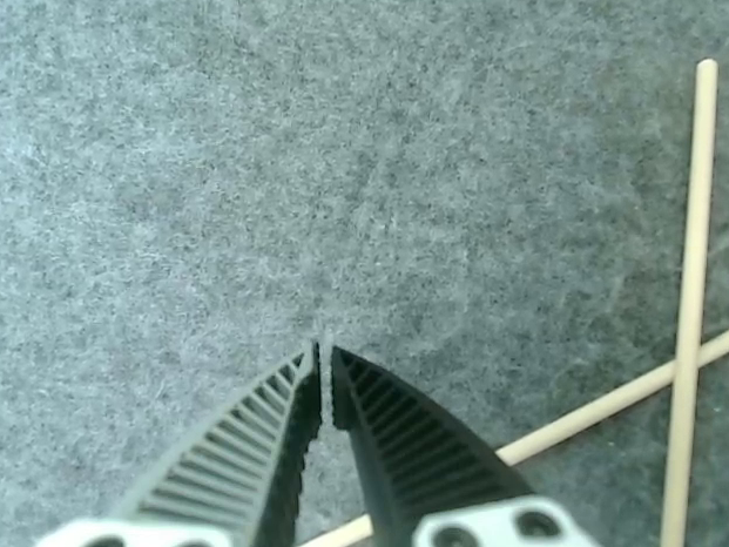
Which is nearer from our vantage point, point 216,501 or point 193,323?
point 216,501

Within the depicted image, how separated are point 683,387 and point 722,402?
0.051 feet

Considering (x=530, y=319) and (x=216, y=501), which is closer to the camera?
(x=216, y=501)

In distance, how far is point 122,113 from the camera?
0.567 feet

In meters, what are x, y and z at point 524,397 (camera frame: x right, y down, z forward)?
(0.049, 0.038, 0.164)

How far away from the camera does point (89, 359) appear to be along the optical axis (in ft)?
0.55

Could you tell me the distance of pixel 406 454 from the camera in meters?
0.09

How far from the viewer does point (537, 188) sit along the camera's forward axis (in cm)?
16.8

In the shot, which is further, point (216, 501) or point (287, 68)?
point (287, 68)

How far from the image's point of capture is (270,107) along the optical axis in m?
0.17

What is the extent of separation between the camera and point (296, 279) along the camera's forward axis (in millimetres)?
168

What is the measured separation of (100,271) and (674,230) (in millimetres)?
182

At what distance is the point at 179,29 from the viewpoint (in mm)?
174

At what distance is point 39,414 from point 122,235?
0.203 feet

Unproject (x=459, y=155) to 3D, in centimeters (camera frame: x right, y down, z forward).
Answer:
(3.0, -3.8, 16.9)

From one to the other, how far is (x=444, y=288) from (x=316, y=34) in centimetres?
9.2

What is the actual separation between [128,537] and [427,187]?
12.8cm

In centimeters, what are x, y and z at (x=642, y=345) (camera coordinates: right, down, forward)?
(8.6, 2.2, 16.5)

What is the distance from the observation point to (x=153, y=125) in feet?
0.56

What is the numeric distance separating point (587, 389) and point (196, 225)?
0.13 metres

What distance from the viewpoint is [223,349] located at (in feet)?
0.55
